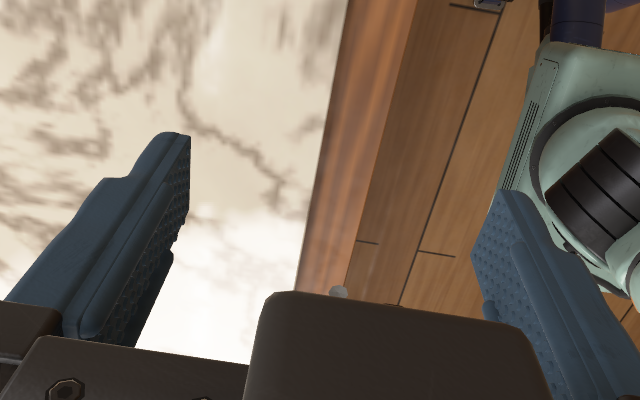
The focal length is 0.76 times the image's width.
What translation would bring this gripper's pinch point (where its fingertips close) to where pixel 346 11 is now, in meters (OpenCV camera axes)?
(0.013, -0.135, 0.195)

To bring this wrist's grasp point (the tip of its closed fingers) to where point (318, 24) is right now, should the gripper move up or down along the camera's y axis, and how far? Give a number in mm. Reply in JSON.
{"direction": "up", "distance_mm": 127}

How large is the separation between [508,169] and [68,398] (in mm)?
664

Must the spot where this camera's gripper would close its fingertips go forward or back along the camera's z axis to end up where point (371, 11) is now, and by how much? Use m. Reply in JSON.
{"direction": "forward", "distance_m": 0.202}

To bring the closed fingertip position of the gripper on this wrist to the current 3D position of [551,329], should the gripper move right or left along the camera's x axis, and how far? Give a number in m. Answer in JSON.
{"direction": "right", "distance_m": 0.044}

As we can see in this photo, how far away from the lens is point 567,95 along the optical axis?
561 millimetres

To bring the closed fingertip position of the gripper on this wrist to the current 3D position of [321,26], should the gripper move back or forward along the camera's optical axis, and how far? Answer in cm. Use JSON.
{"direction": "forward", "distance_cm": 20.0}

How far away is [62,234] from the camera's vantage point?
103 mm

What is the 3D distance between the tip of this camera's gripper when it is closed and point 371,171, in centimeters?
27.9

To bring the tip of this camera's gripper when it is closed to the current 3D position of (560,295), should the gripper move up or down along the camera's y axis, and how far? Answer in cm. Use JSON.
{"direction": "down", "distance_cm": 2.2}

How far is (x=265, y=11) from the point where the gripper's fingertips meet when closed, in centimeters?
24.3

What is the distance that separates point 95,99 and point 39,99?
47 millimetres

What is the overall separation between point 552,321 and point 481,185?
143.0 cm

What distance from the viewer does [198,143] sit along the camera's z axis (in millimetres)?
416

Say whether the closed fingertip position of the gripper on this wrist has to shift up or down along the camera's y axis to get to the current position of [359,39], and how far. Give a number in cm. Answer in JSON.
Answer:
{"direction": "up", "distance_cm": 12.1}

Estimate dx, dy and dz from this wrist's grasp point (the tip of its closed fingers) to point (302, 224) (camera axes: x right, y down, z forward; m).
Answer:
(-0.022, 0.023, 0.298)

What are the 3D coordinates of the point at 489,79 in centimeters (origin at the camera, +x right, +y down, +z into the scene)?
(44.5, -31.6, 129.3)

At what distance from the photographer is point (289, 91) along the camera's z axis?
38.7 cm

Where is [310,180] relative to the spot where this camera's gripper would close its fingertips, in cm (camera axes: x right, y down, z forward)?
(-1.4, -1.7, 27.2)

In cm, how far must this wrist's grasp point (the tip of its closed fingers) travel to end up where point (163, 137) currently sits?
5.7
